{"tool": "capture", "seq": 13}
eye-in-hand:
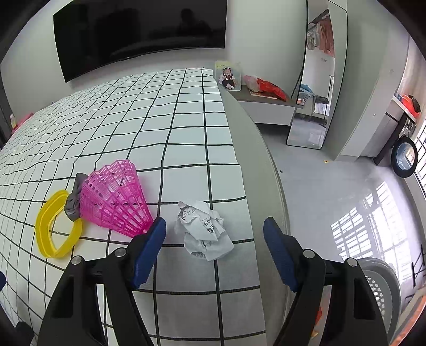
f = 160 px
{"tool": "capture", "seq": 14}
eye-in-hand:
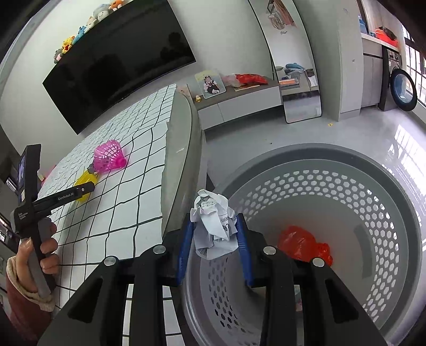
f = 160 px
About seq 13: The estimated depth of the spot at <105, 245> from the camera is 11.3 centimeters.
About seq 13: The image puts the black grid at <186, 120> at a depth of 22.0 centimeters.
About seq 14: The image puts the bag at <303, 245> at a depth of 22.9 centimeters.
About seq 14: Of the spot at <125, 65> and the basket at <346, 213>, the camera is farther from the spot at <125, 65>.
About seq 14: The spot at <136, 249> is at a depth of 13.2 centimeters.
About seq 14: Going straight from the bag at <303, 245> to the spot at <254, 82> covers 128.9 centimeters.
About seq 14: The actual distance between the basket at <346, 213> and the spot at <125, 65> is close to 155.1 centimeters.
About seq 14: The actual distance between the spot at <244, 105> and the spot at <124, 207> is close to 125.4 centimeters.
